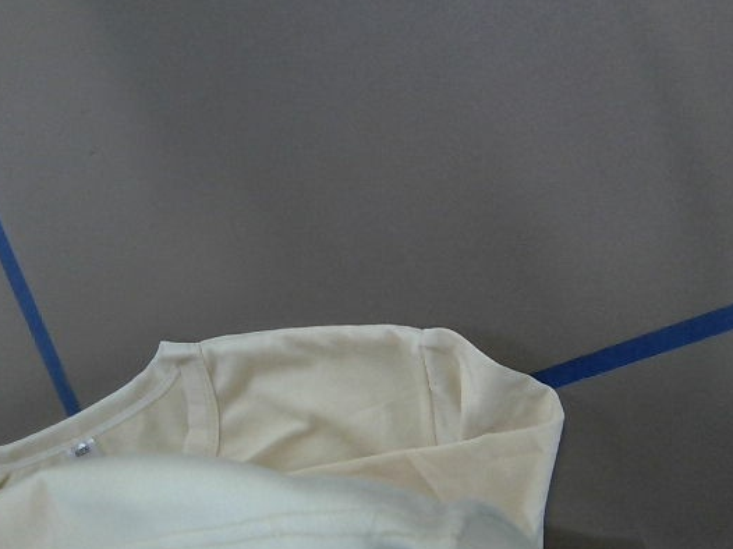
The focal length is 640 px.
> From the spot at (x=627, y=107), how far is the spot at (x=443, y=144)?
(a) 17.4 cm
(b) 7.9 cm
(b)
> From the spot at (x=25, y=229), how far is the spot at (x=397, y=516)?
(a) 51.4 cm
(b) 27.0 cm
(b)
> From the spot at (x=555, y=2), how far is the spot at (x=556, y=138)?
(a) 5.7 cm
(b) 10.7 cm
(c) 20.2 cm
(a)
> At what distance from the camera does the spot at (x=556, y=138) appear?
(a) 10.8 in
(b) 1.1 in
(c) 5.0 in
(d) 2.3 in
(a)
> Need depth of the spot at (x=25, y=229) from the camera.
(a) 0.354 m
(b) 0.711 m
(a)
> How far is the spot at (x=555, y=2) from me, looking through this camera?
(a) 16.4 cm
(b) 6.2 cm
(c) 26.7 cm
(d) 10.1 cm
(c)
